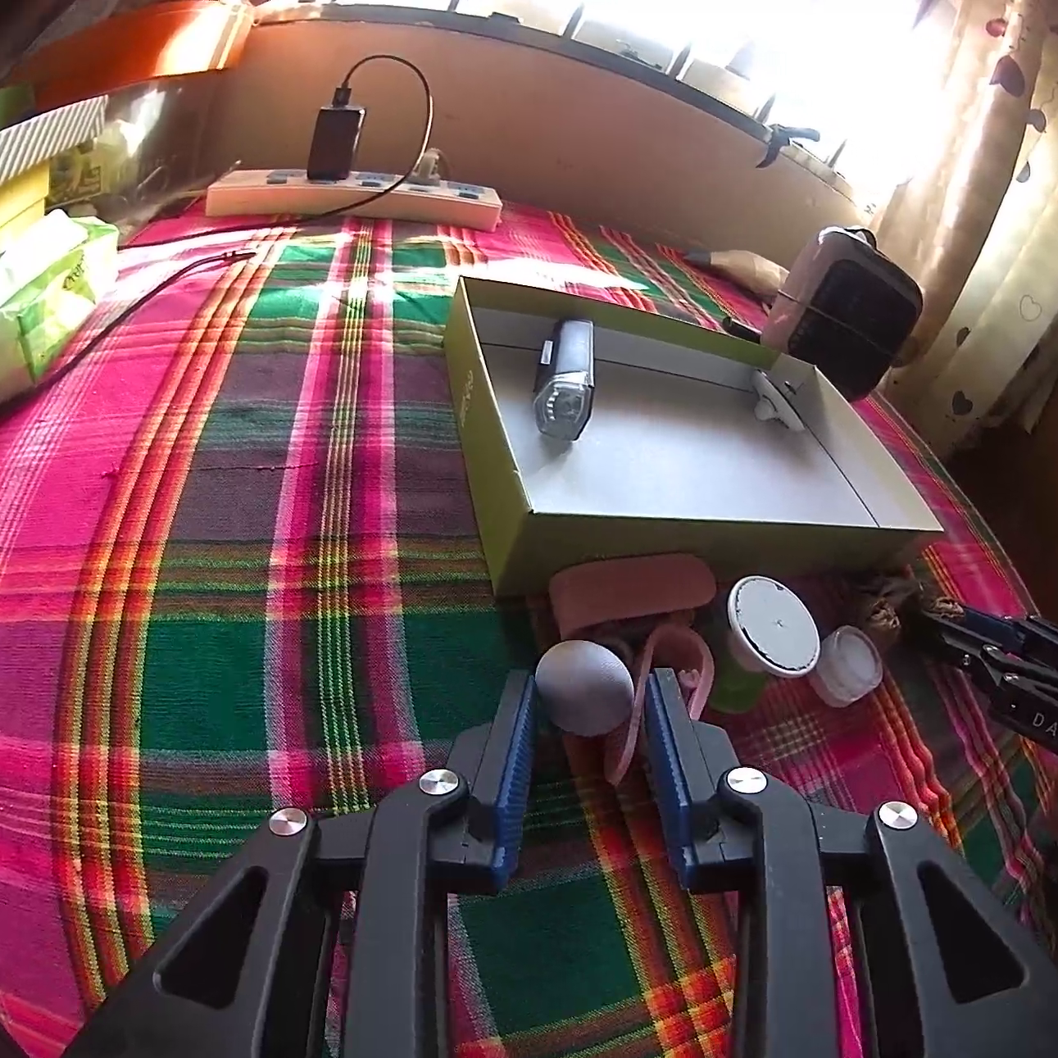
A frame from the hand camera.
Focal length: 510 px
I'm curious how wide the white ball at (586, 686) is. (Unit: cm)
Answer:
2.1 cm
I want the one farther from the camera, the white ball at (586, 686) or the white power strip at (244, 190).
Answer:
The white power strip
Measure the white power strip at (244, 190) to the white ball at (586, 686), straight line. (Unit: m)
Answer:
0.434 m
